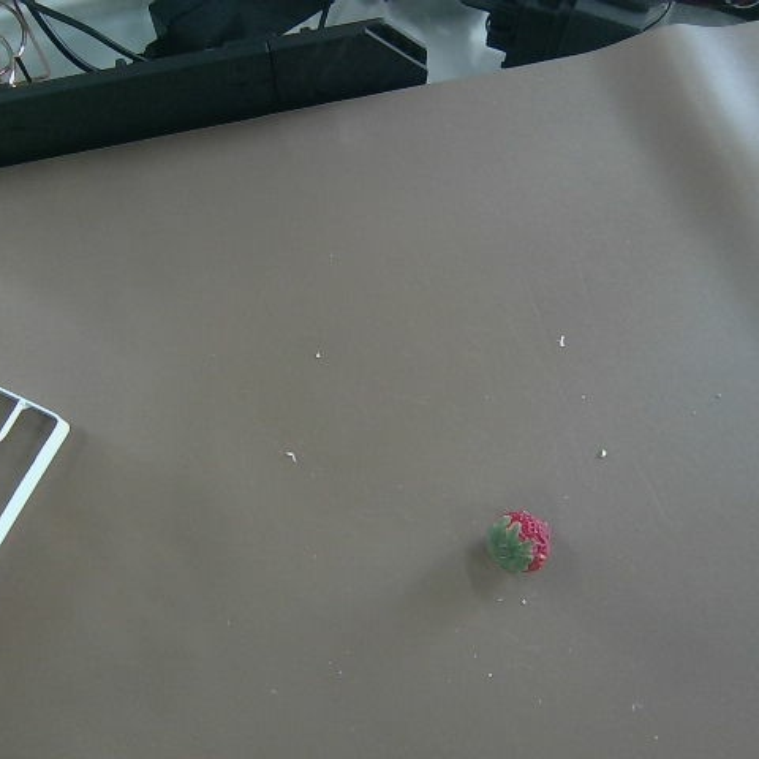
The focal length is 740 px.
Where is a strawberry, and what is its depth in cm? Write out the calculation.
Pixel: (521, 536)
Edges: (487, 541), (549, 541)
Size in the image = 549 - 487 = 62 px
Physical size ~ 3.1 cm
Distance from the camera = focal length * physical size / size in the image = 740 * 3.1 / 62 = 37.0 cm
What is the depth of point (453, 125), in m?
0.49
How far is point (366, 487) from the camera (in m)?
0.41
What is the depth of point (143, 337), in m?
0.44
